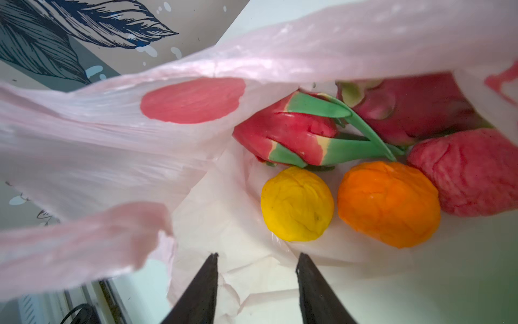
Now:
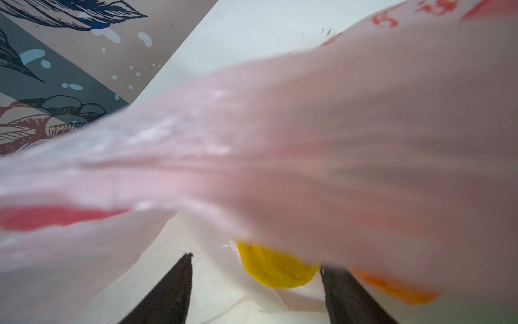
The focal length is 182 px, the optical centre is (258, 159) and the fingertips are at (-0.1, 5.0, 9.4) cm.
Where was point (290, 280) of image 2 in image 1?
[304, 231]
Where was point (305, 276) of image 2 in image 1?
[316, 229]
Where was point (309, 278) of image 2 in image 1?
[320, 233]
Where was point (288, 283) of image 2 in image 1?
[300, 234]
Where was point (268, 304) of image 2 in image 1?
[281, 258]
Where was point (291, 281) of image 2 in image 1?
[304, 232]
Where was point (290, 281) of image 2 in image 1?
[304, 232]
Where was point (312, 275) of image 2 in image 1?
[322, 230]
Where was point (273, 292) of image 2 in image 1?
[286, 248]
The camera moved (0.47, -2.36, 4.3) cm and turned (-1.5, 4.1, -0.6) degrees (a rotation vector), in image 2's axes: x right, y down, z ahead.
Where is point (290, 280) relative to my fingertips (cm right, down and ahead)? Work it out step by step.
In image 1: (304, 231)
Lens distortion: small
Without the rotation = (304, 231) rotated by (1.5, -4.1, 0.6) degrees = (289, 225)
Shift in y = 225 - 280 = -55 px
Pixels from centre = 225 - 159 = 66 px
Depth = (focal length · move down - pixels from centre · move ahead) / shift = (182 · (-2.36) - 66 · 4.3) / (-55) = (-429.52 - 283.8) / (-55) = -713.32 / (-55) = 13.0 cm
Right of the camera ≈ 2.3 cm
Down from the camera ≈ 8.1 cm
Offset = (right, down, depth) - fingertips = (2.3, 8.1, 13.0) - (-0.1, 5.0, 9.4) = (2.4, 3.1, 3.6) cm
Would the fingertips close on that exact spot? no
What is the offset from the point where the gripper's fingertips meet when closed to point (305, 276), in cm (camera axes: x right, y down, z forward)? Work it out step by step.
In image 1: (316, 229)
Lens distortion: small
Without the rotation = (316, 229) rotated by (1.5, -4.1, 0.6) degrees = (301, 223)
Shift in y = 223 - 276 = -53 px
Pixels from centre = 223 - 159 = 64 px
Depth = (focal length · move down - pixels from centre · move ahead) / shift = (182 · (-2.36) - 64 · 4.3) / (-53) = (-429.52 - 275.2) / (-53) = -704.72 / (-53) = 13.3 cm
Right of the camera ≈ 3.5 cm
Down from the camera ≈ 8.0 cm
Offset = (right, down, depth) - fingertips = (3.5, 8.0, 13.3) - (-0.1, 5.0, 9.4) = (3.6, 3.0, 3.9) cm
Would the fingertips close on that exact spot? no
